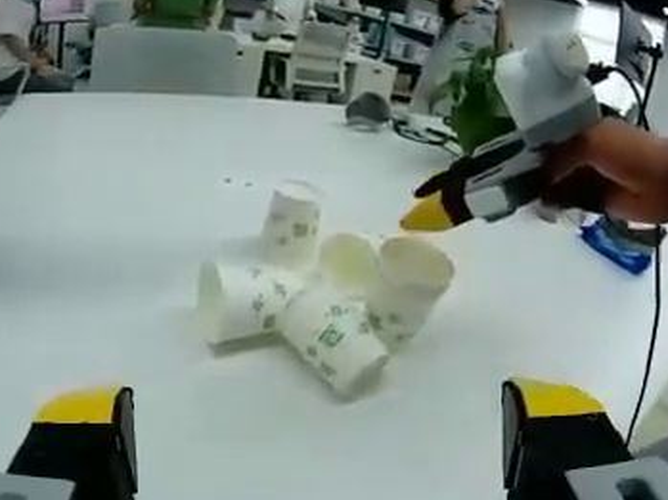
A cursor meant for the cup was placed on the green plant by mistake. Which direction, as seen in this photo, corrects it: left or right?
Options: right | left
left
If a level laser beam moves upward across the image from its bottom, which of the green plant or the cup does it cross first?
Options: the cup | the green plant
the cup
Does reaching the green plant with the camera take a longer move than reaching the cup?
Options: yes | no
yes
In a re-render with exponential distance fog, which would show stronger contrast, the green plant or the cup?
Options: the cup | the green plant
the cup
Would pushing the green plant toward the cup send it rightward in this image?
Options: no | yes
no
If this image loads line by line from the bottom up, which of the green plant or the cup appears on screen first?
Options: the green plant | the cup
the cup
